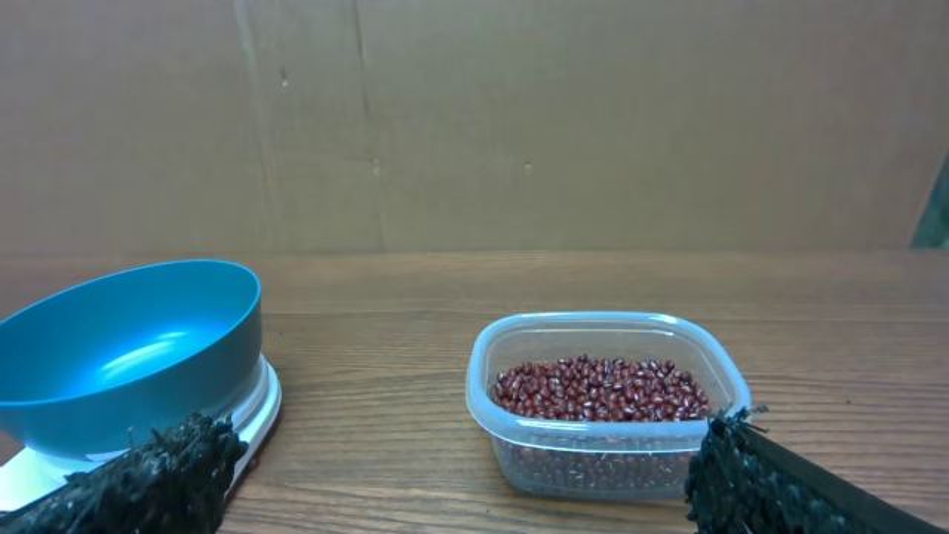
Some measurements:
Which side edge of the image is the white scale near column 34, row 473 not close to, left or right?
right
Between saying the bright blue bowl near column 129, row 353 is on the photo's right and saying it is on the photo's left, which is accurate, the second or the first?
the second
